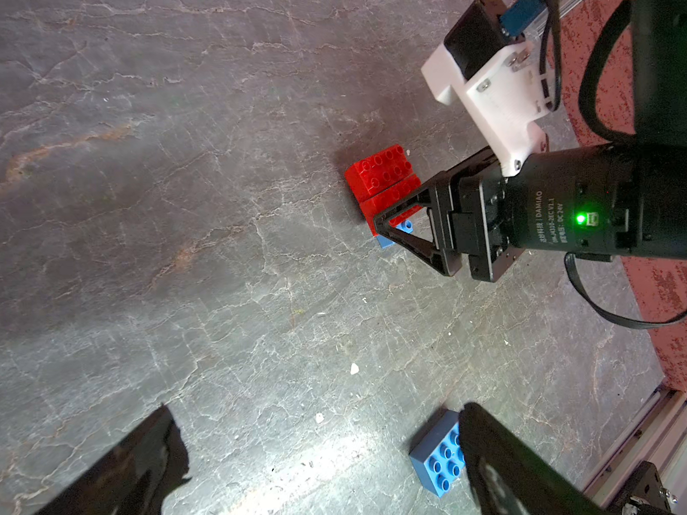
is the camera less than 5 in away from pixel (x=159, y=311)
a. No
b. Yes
a.
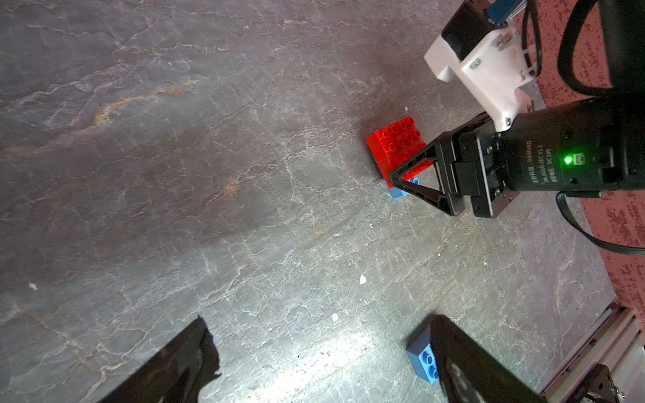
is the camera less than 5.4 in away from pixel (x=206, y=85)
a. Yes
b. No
b.
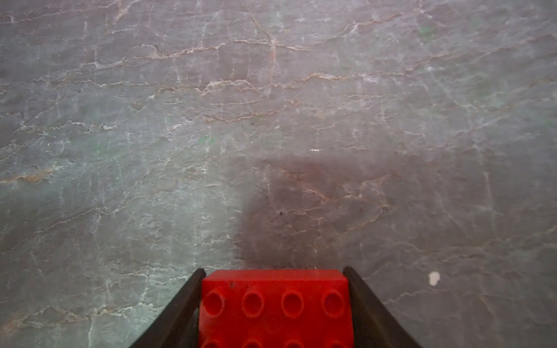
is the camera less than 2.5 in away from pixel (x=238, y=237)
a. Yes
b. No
b.
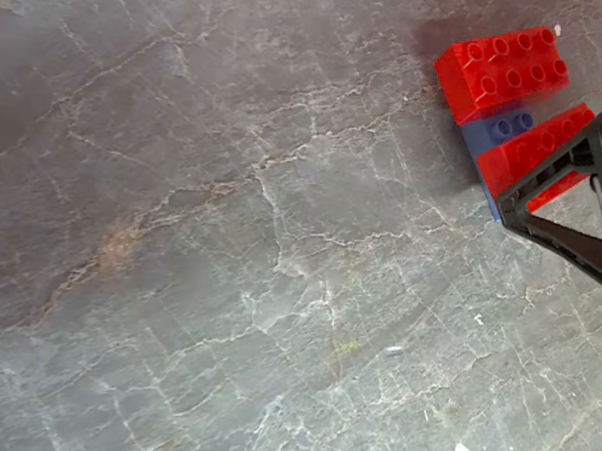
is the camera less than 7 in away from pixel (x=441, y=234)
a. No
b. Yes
a.
